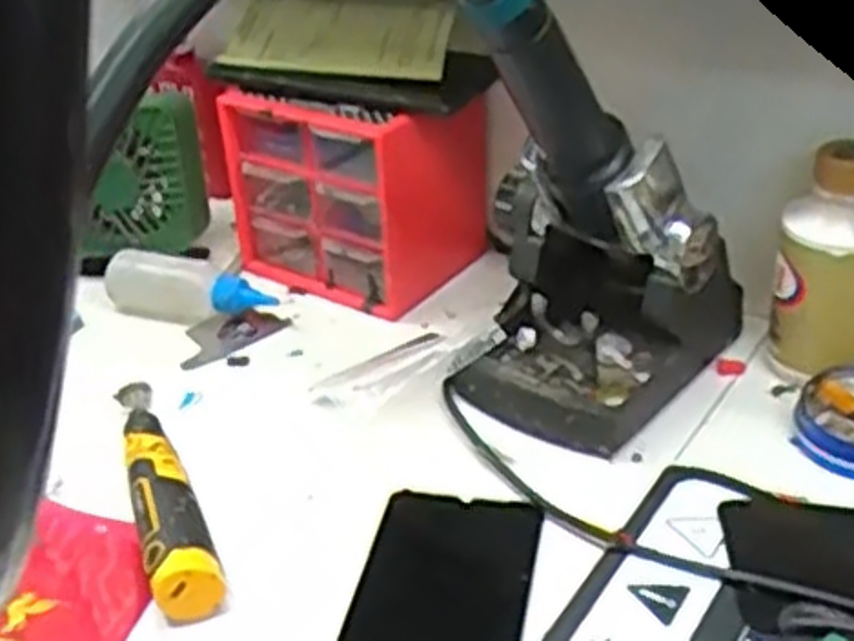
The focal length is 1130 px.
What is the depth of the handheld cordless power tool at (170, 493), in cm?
54.1
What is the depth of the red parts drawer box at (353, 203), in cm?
68.5
